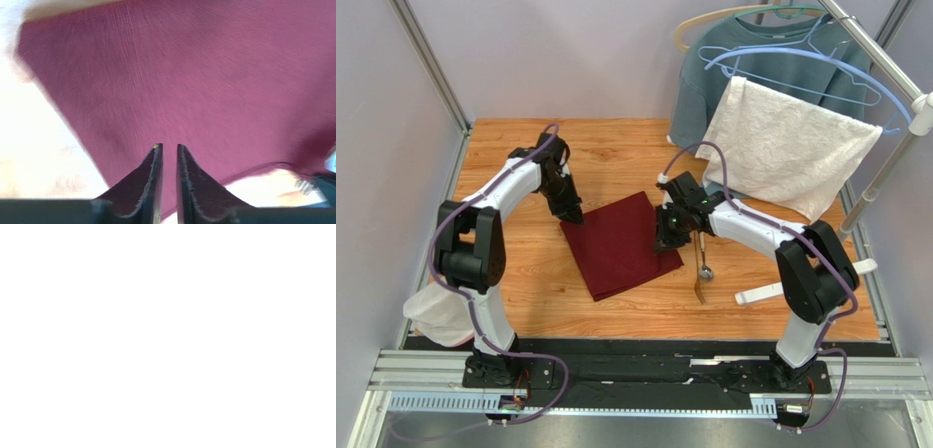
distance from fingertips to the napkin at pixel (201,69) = 3 inches
